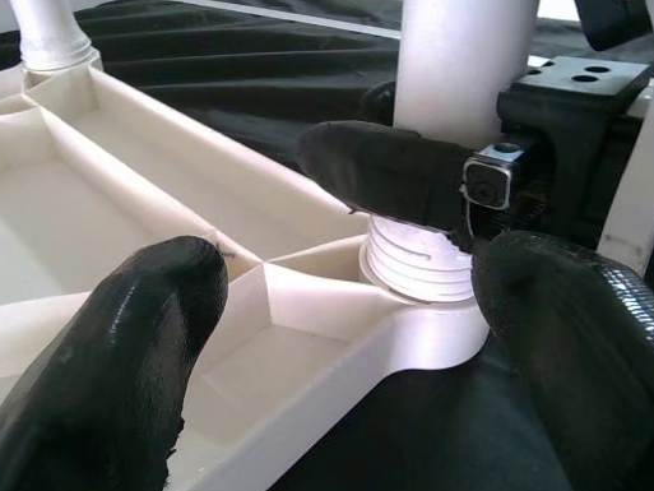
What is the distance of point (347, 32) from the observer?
548 mm

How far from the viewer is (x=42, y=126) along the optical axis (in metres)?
0.327

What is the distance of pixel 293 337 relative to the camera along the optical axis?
21.9 centimetres

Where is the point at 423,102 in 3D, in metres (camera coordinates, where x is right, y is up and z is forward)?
(0.029, 0.043, 0.155)

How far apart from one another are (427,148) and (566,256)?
0.236 ft

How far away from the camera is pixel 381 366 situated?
0.668ft

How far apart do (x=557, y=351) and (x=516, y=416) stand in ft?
0.460

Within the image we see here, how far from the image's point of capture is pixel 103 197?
0.293 meters

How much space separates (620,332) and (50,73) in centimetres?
40.9

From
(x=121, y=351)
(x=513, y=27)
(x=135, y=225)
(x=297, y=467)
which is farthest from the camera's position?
(x=135, y=225)

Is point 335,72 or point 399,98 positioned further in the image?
point 335,72

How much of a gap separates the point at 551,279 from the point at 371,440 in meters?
0.133

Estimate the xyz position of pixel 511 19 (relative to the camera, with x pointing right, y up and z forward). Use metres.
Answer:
(0.049, 0.060, 0.138)

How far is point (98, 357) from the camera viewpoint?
60 millimetres

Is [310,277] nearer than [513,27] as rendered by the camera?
No

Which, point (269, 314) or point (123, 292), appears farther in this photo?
point (269, 314)

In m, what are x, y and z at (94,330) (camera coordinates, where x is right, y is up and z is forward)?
(-0.029, -0.011, 0.064)

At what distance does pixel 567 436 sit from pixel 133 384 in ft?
0.192

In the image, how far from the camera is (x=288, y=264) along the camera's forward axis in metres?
0.213

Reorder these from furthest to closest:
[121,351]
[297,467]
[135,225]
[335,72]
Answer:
[335,72] > [135,225] > [297,467] > [121,351]

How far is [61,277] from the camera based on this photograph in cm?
24.1

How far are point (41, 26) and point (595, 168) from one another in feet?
1.256

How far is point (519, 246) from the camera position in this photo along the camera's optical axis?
8.7 centimetres
